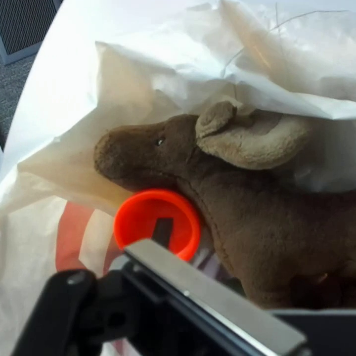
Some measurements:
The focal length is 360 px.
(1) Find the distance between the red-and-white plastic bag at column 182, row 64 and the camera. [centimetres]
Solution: 17.9
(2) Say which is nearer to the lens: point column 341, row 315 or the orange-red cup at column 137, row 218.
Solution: point column 341, row 315
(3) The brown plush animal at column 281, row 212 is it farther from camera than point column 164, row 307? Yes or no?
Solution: Yes.
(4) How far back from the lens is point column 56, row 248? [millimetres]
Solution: 273
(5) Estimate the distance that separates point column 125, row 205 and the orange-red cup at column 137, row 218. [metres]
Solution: 0.010
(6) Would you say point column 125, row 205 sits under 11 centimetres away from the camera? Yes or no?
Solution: No.
